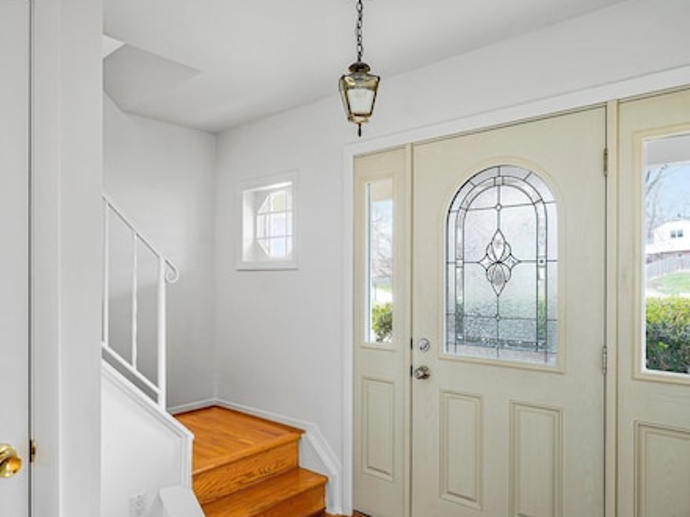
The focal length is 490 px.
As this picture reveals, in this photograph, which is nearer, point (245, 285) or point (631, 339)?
point (631, 339)

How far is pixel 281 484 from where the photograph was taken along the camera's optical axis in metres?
2.84

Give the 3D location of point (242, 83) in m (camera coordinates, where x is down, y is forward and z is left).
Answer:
(-1.04, 2.96, 0.62)

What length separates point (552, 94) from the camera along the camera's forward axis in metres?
2.26

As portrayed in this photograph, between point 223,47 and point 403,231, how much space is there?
133 cm

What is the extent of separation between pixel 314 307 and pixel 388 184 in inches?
36.8

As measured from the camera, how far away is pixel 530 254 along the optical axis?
2321 millimetres

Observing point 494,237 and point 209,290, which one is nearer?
point 494,237

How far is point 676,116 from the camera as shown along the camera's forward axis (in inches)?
77.1

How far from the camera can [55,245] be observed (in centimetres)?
120

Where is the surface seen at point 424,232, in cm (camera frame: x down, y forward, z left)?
(-14, 266, -43)

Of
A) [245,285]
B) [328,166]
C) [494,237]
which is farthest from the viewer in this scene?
[245,285]

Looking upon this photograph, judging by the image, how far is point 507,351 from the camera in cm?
237

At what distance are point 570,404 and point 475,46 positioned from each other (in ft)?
5.78

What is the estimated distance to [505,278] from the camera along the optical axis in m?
2.39

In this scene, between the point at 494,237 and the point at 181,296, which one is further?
the point at 181,296

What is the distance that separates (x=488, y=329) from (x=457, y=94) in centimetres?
121

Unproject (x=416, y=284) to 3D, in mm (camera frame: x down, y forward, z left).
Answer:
(146, 2672, -390)

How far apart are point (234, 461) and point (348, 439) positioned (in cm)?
68

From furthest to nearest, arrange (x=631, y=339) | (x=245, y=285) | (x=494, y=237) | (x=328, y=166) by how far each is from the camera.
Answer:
(x=245, y=285), (x=328, y=166), (x=494, y=237), (x=631, y=339)

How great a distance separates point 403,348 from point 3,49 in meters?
2.15

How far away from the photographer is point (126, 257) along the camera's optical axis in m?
3.41

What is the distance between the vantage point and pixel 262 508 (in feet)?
8.48
